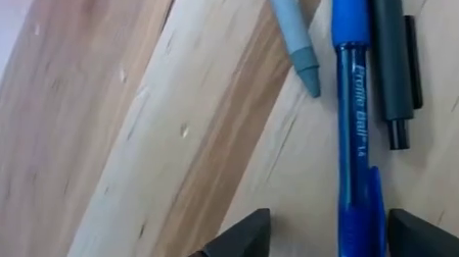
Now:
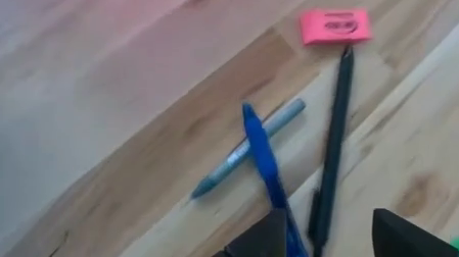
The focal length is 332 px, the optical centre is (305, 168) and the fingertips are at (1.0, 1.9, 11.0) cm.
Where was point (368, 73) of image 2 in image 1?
out of view
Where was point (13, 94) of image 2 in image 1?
out of view
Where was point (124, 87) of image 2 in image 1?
out of view
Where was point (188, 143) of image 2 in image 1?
[93, 31]
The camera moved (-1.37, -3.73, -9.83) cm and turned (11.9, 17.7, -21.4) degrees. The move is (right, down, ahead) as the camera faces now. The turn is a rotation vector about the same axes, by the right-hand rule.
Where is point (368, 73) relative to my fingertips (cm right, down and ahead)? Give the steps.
Match in image 1: out of view, so can't triangulate
Depth ~ 23.5 cm
Right of the camera = (x - centre x) * depth / focal length = (368 - 305) * 23.5 / 332 = 4.5 cm
Down from the camera = (y - centre y) * depth / focal length = (73 - 168) * 23.5 / 332 = -6.7 cm
Offset = (right, down, depth) - fingertips = (4.5, -6.7, 23.5) - (1.0, 1.9, 11.0) = (3.5, -8.6, 12.5) cm
Between the fingers? no
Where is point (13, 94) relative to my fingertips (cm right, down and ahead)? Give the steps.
Match in image 1: out of view, so can't triangulate
Depth ~ 17.1 cm
Right of the camera ~ -15.2 cm
Down from the camera ~ -3.9 cm
Offset = (right, down, depth) - fingertips = (-15.2, -3.9, 17.1) - (1.0, 1.9, 11.0) = (-16.2, -5.8, 6.1) cm
Between the fingers? no
